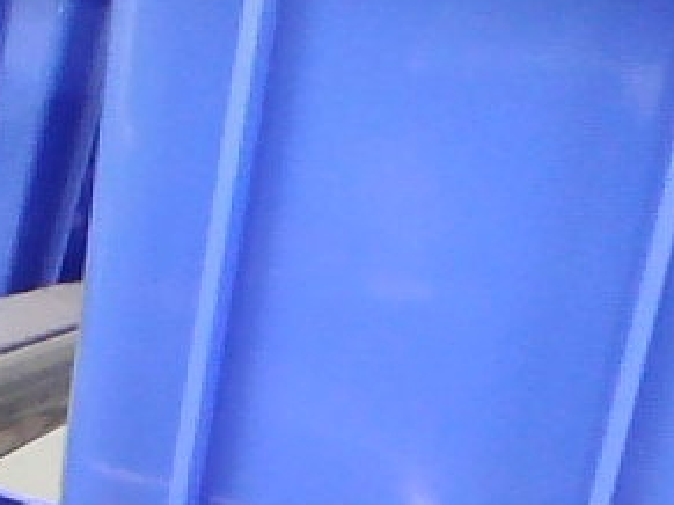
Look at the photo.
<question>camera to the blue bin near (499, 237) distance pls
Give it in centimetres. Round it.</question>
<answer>Roughly 19 centimetres</answer>
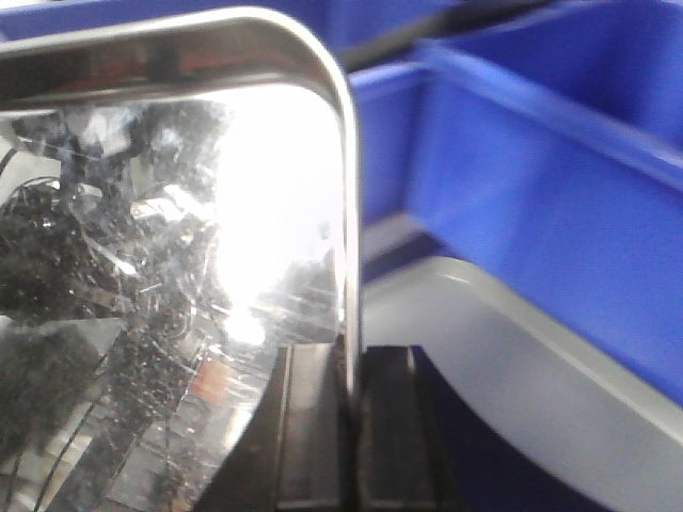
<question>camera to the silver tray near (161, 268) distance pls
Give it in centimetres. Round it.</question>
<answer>Roughly 17 centimetres</answer>
